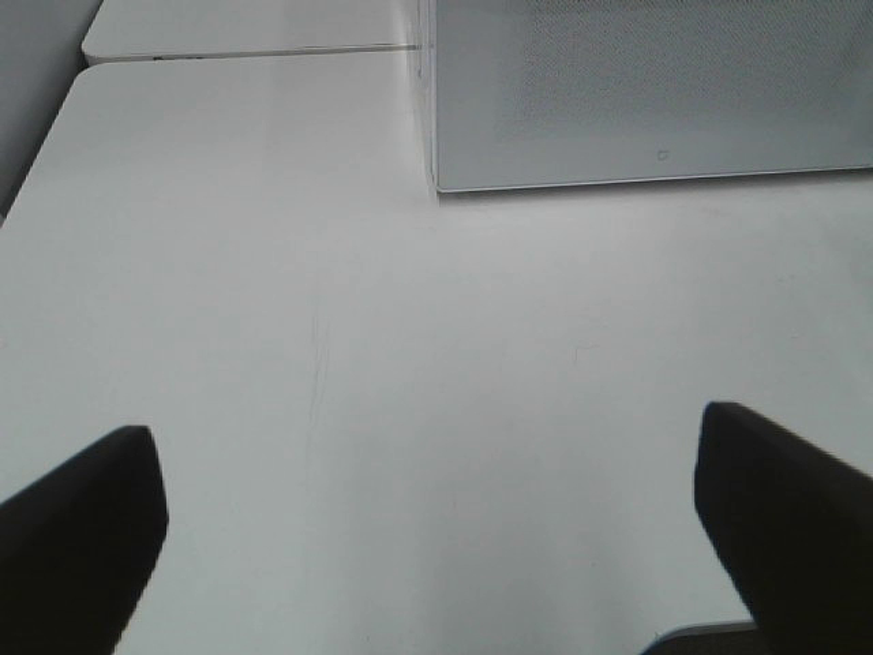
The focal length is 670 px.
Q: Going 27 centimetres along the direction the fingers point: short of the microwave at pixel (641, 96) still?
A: Yes
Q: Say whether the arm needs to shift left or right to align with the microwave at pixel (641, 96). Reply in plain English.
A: Relative to my fingers, the microwave at pixel (641, 96) is on my right.
